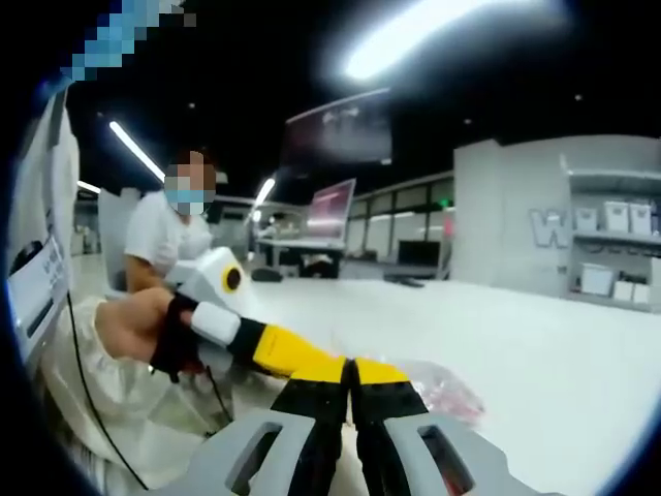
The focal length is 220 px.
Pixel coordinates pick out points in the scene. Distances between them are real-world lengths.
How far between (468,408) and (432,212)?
13.624 ft

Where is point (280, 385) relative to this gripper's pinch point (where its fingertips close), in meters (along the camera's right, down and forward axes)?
(-0.063, 0.050, 0.025)

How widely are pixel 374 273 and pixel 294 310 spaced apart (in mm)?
2139

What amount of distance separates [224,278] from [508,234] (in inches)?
117.09

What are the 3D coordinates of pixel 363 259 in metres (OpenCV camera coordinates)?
(0.253, 0.038, 2.895)

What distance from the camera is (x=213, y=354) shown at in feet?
0.371

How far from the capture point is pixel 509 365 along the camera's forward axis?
0.627ft

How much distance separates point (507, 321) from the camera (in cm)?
37.7

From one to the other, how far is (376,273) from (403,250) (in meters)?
1.091

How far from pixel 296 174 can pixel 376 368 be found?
957 millimetres

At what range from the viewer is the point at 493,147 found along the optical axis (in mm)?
2254

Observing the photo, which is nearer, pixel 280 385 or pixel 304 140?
pixel 280 385

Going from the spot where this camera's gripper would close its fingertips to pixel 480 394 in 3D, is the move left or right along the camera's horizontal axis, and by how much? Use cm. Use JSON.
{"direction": "right", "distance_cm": 11.8}

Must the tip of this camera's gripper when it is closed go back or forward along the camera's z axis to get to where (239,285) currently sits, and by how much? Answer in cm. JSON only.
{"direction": "forward", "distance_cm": 6.6}

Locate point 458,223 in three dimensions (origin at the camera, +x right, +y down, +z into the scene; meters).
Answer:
(1.583, -0.463, 2.731)

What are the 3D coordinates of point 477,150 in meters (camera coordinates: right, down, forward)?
(1.927, -1.539, 2.456)

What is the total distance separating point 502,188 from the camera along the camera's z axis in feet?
7.262

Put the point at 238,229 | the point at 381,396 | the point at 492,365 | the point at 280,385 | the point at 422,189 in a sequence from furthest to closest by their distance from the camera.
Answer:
the point at 238,229, the point at 422,189, the point at 492,365, the point at 280,385, the point at 381,396

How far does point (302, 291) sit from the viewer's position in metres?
0.541

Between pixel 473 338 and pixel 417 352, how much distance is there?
0.127m

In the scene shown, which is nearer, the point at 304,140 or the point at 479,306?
the point at 479,306

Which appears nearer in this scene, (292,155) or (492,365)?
(492,365)

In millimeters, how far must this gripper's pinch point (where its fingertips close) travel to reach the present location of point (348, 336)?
175

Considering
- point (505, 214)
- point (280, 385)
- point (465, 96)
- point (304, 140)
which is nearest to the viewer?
point (280, 385)

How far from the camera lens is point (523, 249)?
79.13 inches

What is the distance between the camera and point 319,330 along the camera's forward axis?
0.998 ft

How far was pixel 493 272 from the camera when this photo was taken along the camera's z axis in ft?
7.441
